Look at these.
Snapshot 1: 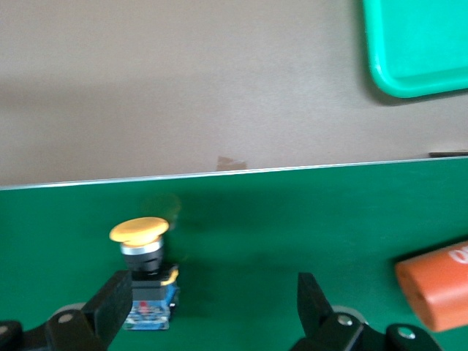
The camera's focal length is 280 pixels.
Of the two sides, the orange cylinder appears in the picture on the right.
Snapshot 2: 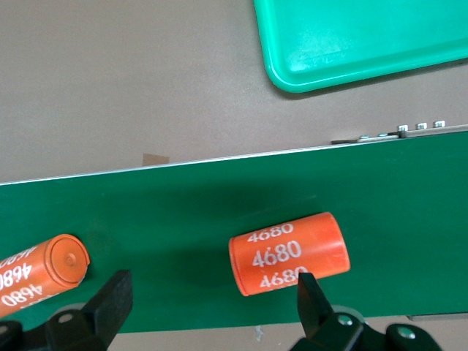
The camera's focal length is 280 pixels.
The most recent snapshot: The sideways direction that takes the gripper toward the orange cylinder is left.
